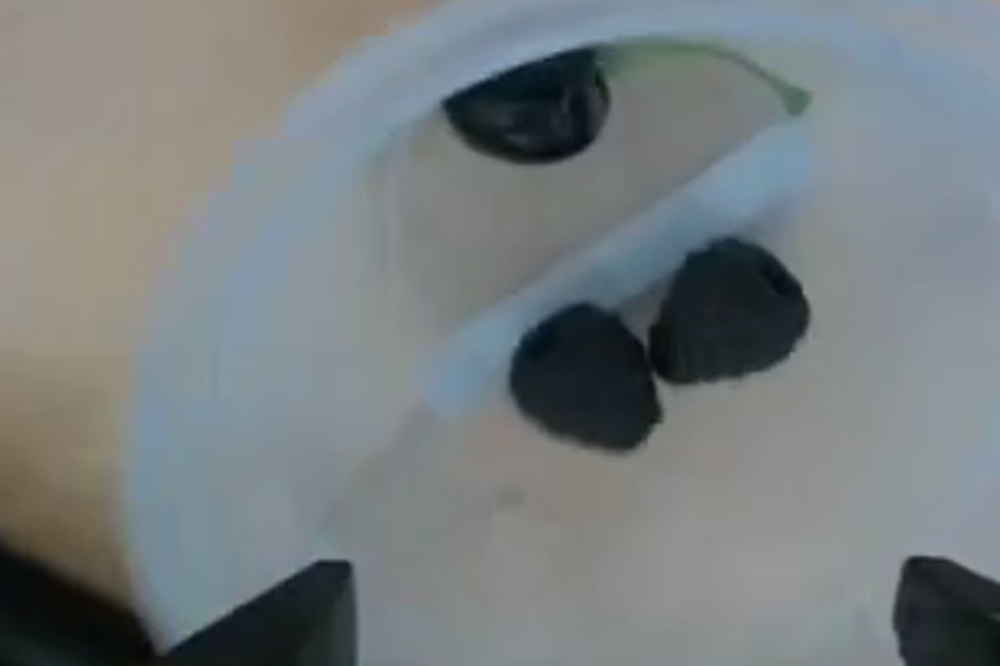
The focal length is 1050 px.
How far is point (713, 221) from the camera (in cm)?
18.0
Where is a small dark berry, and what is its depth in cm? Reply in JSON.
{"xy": [532, 114], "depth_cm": 15.7}
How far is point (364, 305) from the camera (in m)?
0.19
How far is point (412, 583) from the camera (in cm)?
22.2
